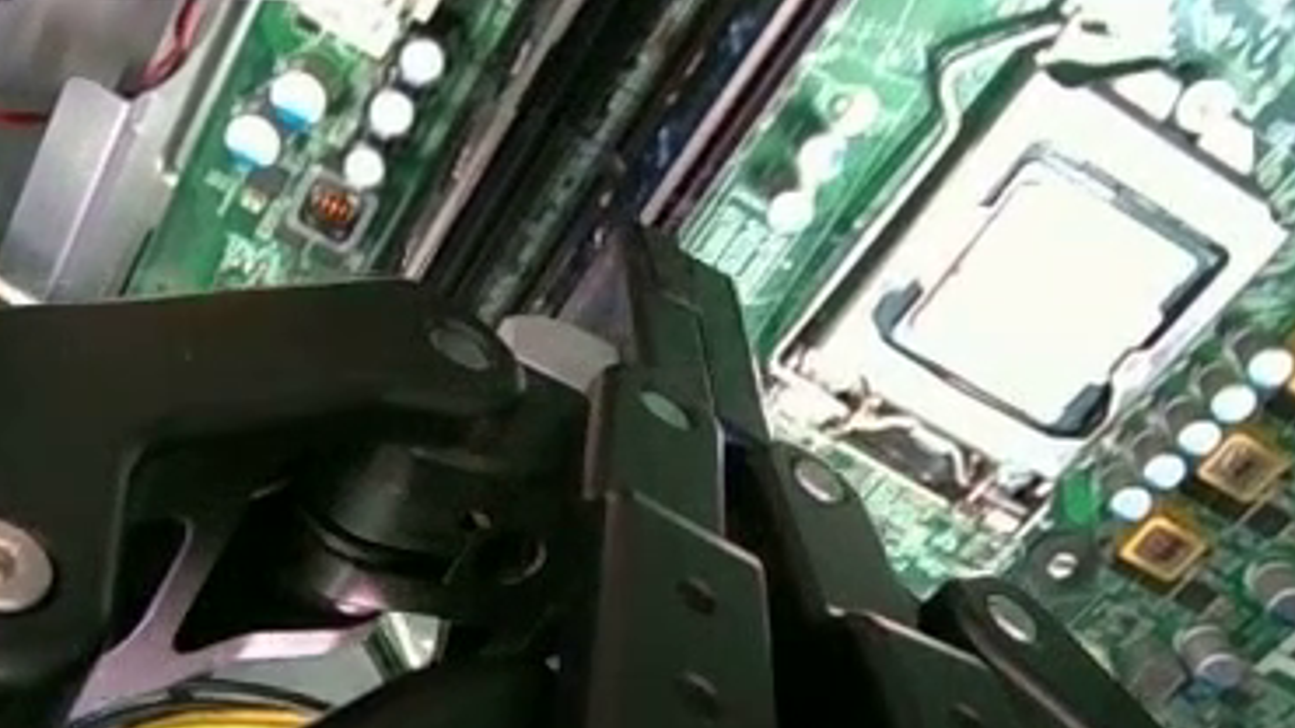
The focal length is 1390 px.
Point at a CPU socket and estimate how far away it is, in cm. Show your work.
Position in the image: (1051, 267)
Endpoints: (919, 426), (1169, 128)
Apparent size = √((1169 - 919)² + (426 - 128)²) = 389 px
Physical size ≈ 5.6 cm
Depth = focal length × physical size / apparent size = 1390 × 5.6 / 389 = 20.0 cm
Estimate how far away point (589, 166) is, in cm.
19.7
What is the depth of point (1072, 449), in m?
0.215
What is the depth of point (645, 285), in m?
0.155
